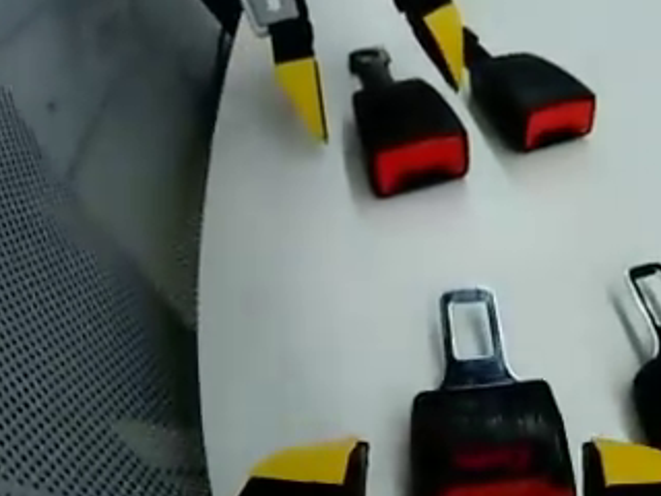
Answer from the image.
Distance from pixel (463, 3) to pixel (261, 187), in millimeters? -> 280 millimeters
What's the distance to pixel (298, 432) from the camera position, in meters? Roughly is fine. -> 0.16 meters
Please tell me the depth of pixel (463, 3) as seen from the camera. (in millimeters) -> 361 millimeters
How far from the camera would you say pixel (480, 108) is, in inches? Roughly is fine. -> 10 inches
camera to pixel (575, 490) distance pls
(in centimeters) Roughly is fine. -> 11 centimeters
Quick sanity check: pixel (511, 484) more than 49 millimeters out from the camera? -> Yes
